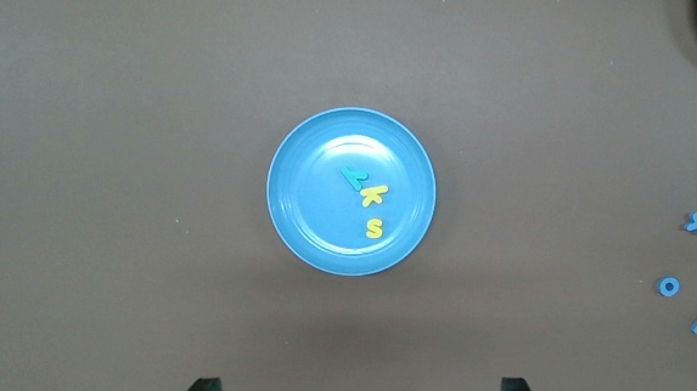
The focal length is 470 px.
### For a two-finger grasp, how wide is the blue plate located at [349, 177]? Answer in a sentence.
The blue plate located at [349, 177] is approximately 19.6 cm in width.

